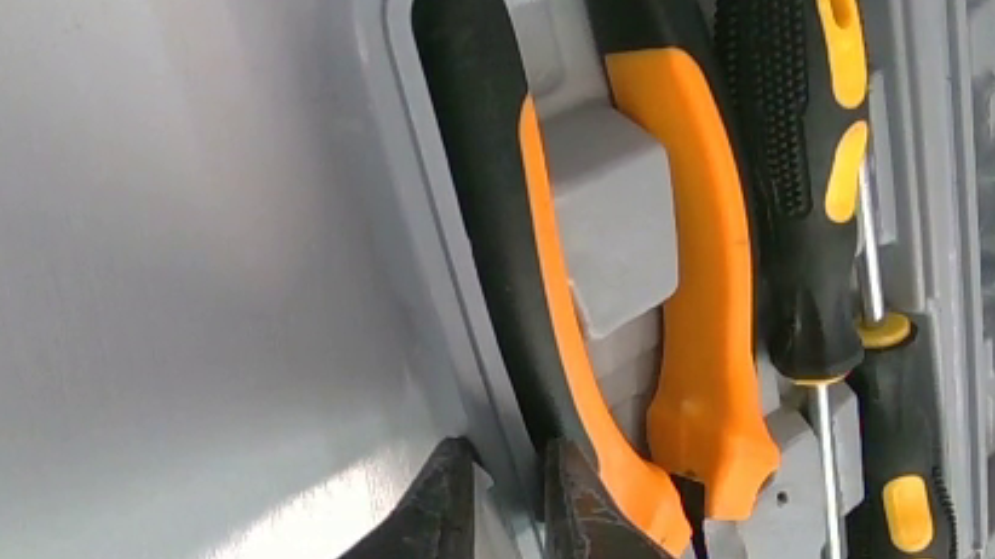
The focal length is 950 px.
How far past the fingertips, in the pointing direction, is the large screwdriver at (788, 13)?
approx. 5.6 cm
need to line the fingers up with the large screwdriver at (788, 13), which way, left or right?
right
